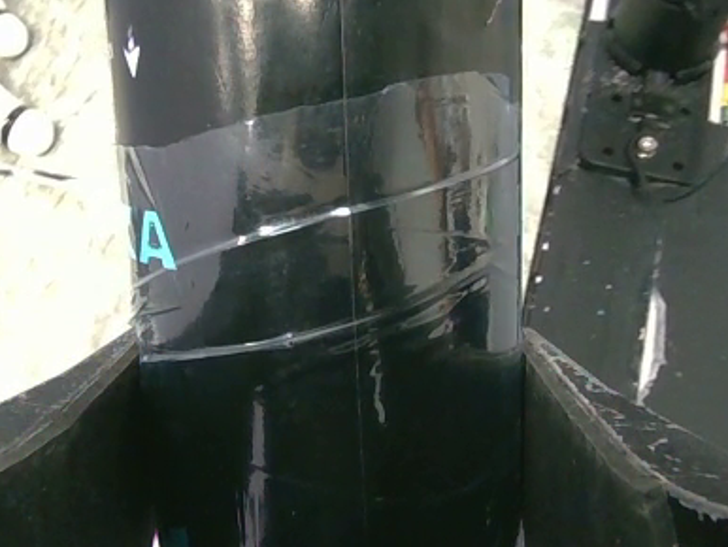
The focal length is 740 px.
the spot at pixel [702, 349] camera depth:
37.4 cm.
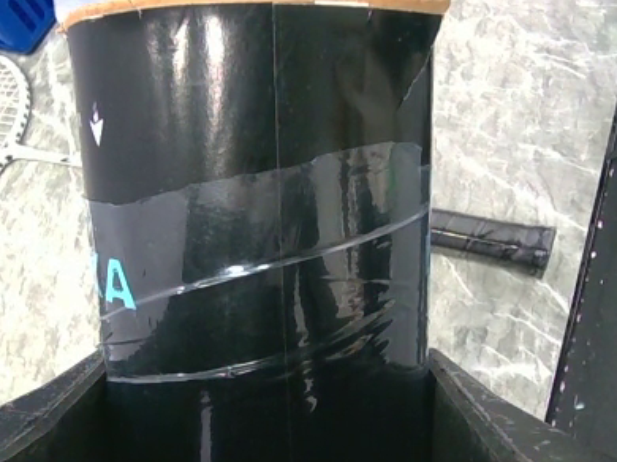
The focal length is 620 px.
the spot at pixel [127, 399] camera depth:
10.4 cm.
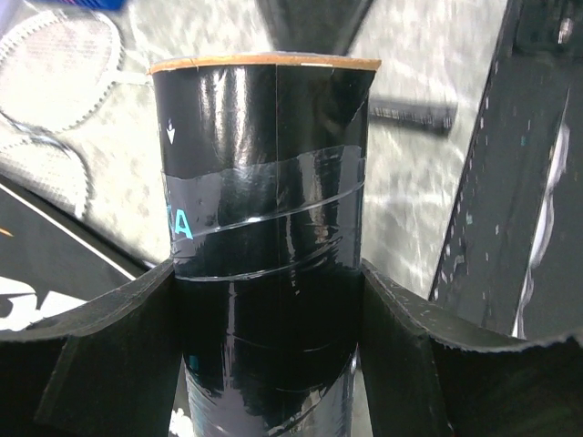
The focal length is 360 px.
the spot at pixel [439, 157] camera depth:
32.3 cm.
